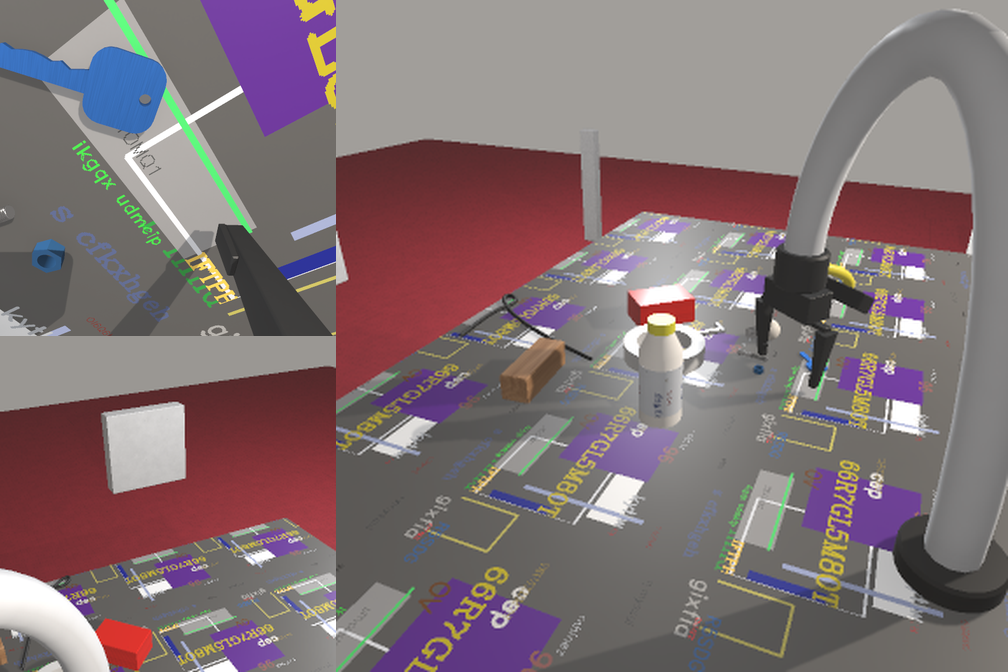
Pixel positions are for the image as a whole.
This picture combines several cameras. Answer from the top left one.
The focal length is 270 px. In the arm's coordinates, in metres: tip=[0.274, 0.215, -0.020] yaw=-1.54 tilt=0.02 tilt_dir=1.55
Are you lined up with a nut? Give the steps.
Nut: pixel (47, 260)
Spot straight below the gripper: (109, 213)
Error right in the picture ≈ -0.029 m
Error up in the picture ≈ -0.026 m
Picture right, in the arm's axes = (cos(yaw), sin(yaw)) = (cos(-1.54), sin(-1.54)) = (0.031, -1.000)
Picture up, in the arm's axes = (-sin(yaw), cos(yaw)) = (1.000, 0.031)
Move = error right × picture right + error up × picture up = -0.029 × (0.031, -1.000) + (-0.026) × (1.000, 0.031) = (-0.027, 0.028) m
New position = tip + move = (0.274, 0.215) + (-0.027, 0.028) = (0.247, 0.243) m
Length of the move = √((-0.027)² + 0.028²) = 0.039 m
Lined up (within 0.02 m)? 0.039 ≥ 0.02, so no
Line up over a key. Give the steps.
Key: pixel (98, 83)
Spot straight below the gripper: (109, 213)
Error right in the picture ≈ -0.001 m
Error up in the picture ≈ 0.054 m
Picture right, in the arm's axes = (cos(yaw), sin(yaw)) = (cos(-1.54), sin(-1.54)) = (0.031, -1.000)
Picture up, in the arm's axes = (-sin(yaw), cos(yaw)) = (1.000, 0.031)
Move = error right × picture right + error up × picture up = -0.001 × (0.031, -1.000) + 0.054 × (1.000, 0.031) = (0.054, 0.003) m
New position = tip + move = (0.274, 0.215) + (0.054, 0.003) = (0.328, 0.218) m
Length of the move = √(0.054² + 0.003²) = 0.054 m
Lined up already (within 0.02 m)? 0.054 ≥ 0.02, so no
